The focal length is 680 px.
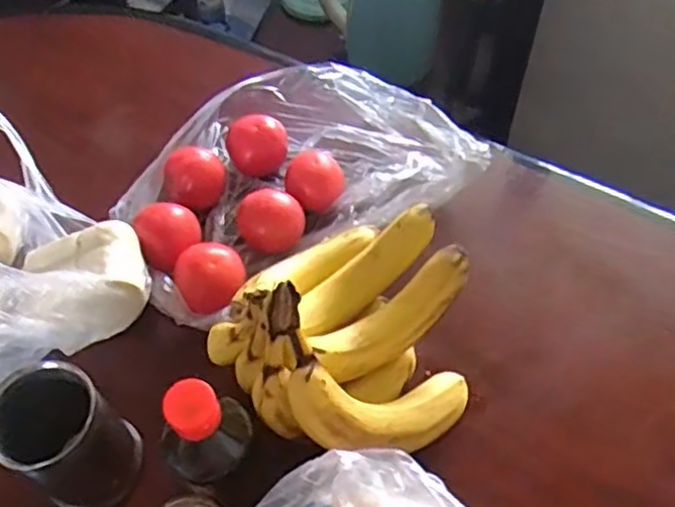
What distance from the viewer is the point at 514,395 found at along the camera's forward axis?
541 mm

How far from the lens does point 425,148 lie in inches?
24.99

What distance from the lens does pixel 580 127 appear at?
1233mm

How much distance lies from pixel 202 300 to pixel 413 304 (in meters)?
0.176

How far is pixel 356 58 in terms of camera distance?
1.172m

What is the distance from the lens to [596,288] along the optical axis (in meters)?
0.599

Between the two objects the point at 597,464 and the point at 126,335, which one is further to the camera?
the point at 126,335

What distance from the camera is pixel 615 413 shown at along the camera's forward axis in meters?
0.531

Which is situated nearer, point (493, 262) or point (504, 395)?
point (504, 395)

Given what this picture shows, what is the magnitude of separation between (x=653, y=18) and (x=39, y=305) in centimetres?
105.3

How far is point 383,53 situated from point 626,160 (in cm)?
49.3

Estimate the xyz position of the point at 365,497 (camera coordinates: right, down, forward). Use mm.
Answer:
(16, 142, 396)

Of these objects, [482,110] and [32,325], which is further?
[482,110]

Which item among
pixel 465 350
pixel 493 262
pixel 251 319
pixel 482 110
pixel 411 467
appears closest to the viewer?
pixel 411 467

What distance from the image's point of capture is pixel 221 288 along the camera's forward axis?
55.6cm

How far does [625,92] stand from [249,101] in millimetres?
786

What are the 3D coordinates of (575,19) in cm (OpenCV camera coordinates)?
(39.7, -38.9, 114.0)

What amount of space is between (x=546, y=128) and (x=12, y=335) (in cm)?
101.2

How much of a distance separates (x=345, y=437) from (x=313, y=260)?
0.157m

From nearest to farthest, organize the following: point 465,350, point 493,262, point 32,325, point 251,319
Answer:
point 251,319 → point 32,325 → point 465,350 → point 493,262

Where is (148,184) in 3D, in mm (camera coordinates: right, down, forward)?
(-177, -65, 630)

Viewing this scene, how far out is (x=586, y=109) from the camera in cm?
121.9

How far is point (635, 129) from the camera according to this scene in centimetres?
122.2
